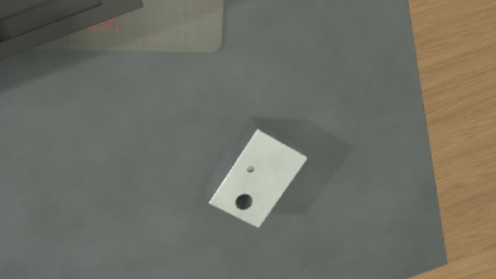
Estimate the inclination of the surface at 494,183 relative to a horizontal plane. 0 degrees.
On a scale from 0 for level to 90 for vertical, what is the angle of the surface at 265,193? 0 degrees.
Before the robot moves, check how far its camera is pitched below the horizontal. 66 degrees.
